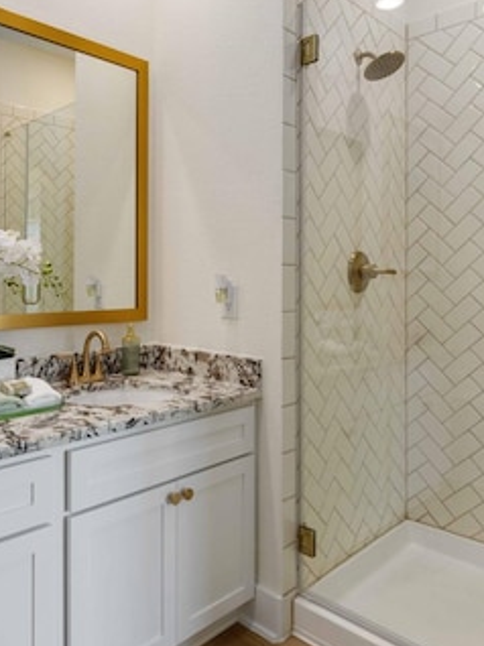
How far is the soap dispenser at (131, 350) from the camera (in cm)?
212.3
